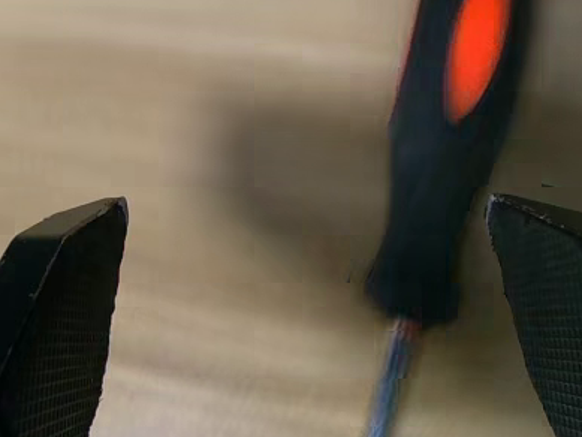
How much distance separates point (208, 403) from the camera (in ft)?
0.449

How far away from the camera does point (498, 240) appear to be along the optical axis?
0.103m

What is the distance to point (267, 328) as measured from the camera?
0.450 ft

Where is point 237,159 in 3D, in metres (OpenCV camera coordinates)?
(-0.013, -0.015, 0.143)

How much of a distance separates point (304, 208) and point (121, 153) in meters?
0.049

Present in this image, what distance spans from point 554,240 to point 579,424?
0.024 metres

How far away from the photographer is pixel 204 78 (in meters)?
0.148

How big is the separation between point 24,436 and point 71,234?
2.5cm

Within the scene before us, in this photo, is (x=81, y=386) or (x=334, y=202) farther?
(x=334, y=202)

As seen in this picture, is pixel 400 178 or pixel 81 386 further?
pixel 400 178

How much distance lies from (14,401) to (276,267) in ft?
0.269

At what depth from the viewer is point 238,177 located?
14.3 cm

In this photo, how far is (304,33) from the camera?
0.475ft

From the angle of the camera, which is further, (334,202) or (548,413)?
(334,202)

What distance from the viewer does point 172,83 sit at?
14.9cm

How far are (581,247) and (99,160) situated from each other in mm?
112

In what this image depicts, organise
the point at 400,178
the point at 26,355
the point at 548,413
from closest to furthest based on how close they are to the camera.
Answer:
the point at 26,355, the point at 548,413, the point at 400,178

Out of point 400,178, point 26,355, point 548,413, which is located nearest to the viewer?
point 26,355

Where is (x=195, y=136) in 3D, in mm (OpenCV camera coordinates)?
(-24, -20, 146)

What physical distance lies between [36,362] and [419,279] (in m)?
0.087

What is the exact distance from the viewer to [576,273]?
0.079 metres

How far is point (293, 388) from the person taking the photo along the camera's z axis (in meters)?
0.135

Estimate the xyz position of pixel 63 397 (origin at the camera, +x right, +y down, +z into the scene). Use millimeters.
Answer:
(-28, 22, 72)
